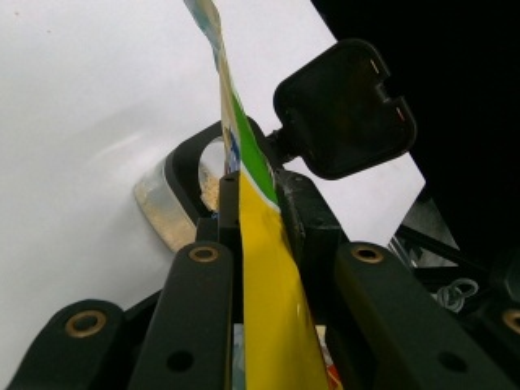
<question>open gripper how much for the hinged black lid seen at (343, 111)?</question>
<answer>approx. 7.2 centimetres</answer>
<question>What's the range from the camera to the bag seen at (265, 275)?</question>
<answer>approx. 8.0 centimetres</answer>
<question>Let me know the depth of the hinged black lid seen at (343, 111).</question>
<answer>approx. 20.8 centimetres</answer>
